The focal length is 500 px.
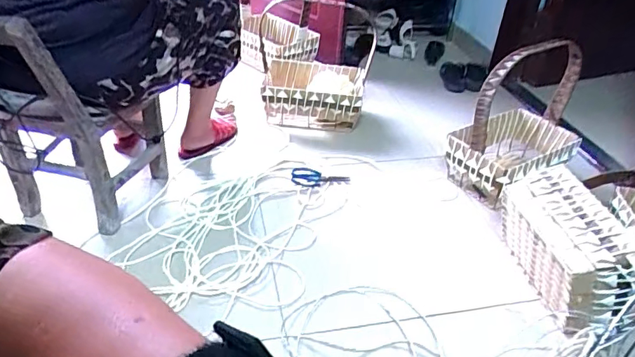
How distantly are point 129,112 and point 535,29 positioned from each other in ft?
5.735

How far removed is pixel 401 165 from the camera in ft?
5.162

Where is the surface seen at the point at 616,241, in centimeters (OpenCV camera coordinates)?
(59.5, 12.6, 100.0)

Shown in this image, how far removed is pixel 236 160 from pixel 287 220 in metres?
0.385

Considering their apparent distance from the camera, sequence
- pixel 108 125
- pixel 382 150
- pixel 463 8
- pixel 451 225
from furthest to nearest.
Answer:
pixel 463 8
pixel 382 150
pixel 451 225
pixel 108 125

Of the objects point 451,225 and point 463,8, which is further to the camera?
point 463,8

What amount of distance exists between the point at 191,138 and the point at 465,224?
0.847m

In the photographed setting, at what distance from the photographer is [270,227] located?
1.304 m

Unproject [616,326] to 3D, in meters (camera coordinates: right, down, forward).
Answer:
(0.603, 0.297, 1.013)

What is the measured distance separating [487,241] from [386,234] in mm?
271

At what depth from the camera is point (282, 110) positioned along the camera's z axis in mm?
1674

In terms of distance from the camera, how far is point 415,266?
1.337 metres

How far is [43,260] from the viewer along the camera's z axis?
23.7cm

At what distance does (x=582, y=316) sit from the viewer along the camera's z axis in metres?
1.030

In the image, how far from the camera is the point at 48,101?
1017 millimetres

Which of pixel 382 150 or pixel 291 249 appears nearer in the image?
pixel 291 249

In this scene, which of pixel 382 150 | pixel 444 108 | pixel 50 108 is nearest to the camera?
pixel 50 108

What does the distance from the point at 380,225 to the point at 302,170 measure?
0.918 feet

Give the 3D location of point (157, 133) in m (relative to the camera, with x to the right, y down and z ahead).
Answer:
(-0.398, -0.111, 1.252)

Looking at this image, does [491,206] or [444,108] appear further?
[444,108]

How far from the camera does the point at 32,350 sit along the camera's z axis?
20.3 cm

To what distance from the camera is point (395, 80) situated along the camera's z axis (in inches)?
87.68

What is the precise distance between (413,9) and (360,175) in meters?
1.312
